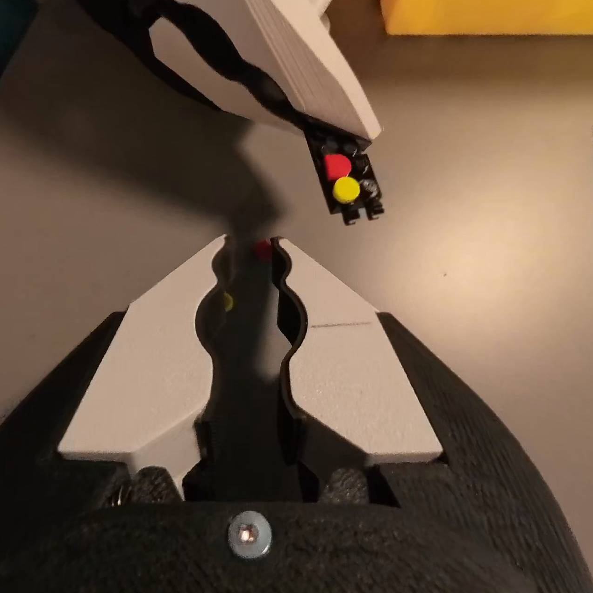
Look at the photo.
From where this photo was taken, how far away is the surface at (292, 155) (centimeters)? In camera coordinates, the surface at (292, 155) has a depth of 17.1 cm.
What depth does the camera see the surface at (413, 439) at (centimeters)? Along the camera's viewing axis, the surface at (413, 439) is 7.0 cm out.
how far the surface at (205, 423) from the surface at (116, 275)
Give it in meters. From the surface at (205, 423) to the surface at (116, 275) it is 0.098 m.
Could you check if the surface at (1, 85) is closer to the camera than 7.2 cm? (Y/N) N
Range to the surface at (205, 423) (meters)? The distance between the lens and the surface at (205, 423) is 0.072 m.
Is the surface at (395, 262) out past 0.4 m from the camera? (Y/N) N
